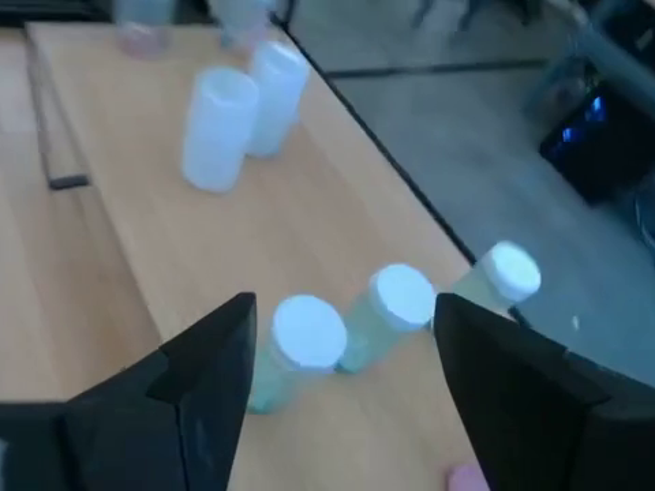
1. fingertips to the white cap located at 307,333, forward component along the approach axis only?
3 cm.
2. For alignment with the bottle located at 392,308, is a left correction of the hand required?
No.
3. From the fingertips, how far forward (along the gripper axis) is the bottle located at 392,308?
5 cm.
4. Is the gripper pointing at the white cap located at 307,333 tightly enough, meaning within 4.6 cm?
Yes.
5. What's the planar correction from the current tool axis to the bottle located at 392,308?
Right 2 cm, down 3 cm.
